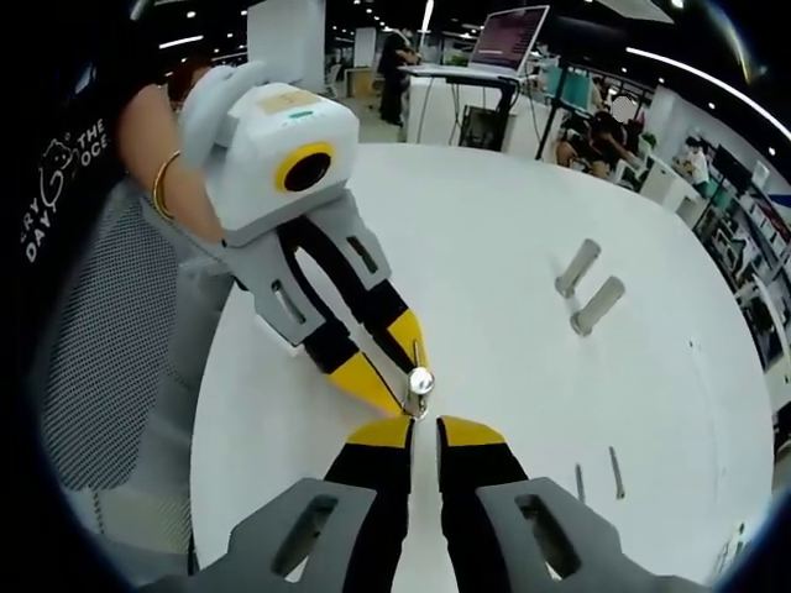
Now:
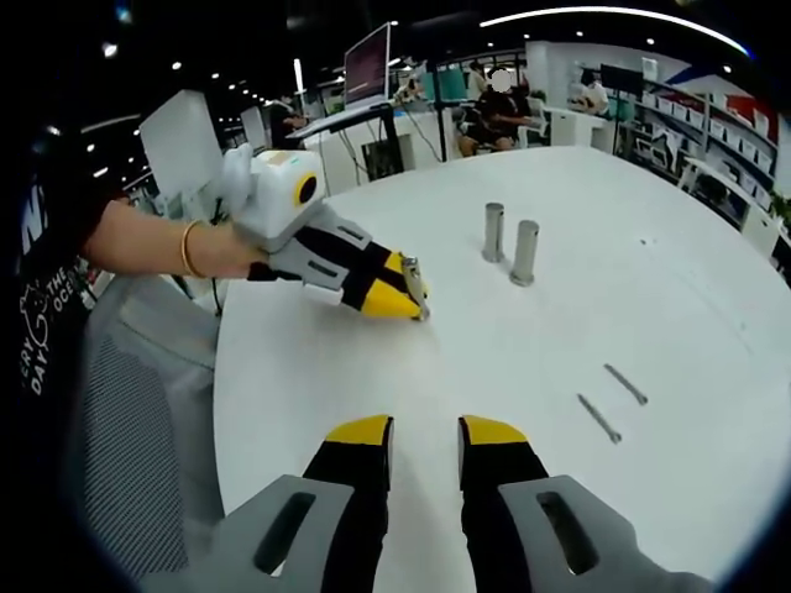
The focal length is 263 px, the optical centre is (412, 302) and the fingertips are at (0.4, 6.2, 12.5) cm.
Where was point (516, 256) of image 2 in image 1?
[588, 305]
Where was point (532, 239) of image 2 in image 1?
[612, 299]
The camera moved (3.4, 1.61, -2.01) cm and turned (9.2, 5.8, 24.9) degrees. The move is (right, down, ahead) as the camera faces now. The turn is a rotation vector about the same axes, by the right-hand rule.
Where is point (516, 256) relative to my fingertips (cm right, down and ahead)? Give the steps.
In image 1: (588, 305)
Lens distortion: too large to triangulate
Estimated depth ≈ 23.8 cm
Right of the camera ≈ 10.1 cm
Down from the camera ≈ -4.4 cm
Offset = (right, down, depth) - fingertips = (10.1, -4.4, 23.8) - (0.4, 6.2, 12.5) = (9.7, -10.6, 11.3) cm
Is that point where the fingertips would close? no
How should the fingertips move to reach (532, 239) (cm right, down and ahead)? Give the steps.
In image 1: (612, 299)
Lens distortion: too large to triangulate
Estimated depth ≈ 21.4 cm
Right of the camera ≈ 10.8 cm
Down from the camera ≈ -5.7 cm
Offset = (right, down, depth) - fingertips = (10.8, -5.7, 21.4) - (0.4, 6.2, 12.5) = (10.4, -11.9, 8.9) cm
Is that point where the fingertips would close? no
